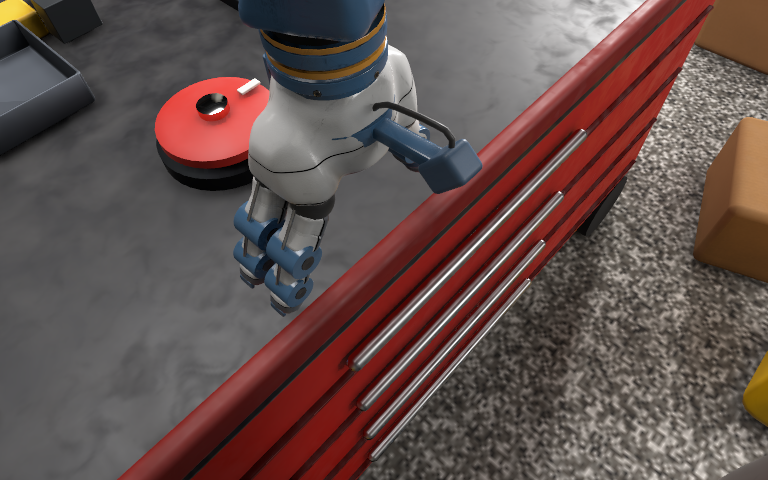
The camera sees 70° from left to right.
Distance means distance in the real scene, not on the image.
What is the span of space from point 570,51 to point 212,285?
1.438 ft

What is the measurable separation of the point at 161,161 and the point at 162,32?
0.679 feet

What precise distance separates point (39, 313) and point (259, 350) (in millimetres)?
189

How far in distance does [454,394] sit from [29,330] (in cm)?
95.0

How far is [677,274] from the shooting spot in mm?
1374

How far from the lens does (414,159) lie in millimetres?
270

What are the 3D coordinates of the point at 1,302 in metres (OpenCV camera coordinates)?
(-0.300, 0.049, 0.427)

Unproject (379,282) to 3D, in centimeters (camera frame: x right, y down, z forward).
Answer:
(-0.3, 3.2, 41.3)

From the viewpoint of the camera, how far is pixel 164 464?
12.86 inches

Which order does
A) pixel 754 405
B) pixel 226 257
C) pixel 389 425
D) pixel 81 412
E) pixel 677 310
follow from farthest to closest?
1. pixel 677 310
2. pixel 754 405
3. pixel 389 425
4. pixel 226 257
5. pixel 81 412

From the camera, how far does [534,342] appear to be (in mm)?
1282

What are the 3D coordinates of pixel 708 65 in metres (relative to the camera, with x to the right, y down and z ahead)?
(1.089, -0.585, 1.830)

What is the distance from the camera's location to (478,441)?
1157mm

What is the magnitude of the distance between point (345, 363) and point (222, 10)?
0.436m

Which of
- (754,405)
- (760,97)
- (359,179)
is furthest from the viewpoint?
(760,97)

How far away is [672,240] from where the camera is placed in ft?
4.703

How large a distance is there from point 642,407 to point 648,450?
9.1cm

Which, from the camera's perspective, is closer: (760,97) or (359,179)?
(359,179)

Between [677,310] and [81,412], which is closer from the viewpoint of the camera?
[81,412]

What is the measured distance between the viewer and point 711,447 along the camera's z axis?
1.136m

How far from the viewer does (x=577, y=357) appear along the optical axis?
1.257 meters

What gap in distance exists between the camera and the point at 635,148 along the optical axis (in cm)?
121.7

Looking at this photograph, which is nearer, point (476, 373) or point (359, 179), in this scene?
point (359, 179)
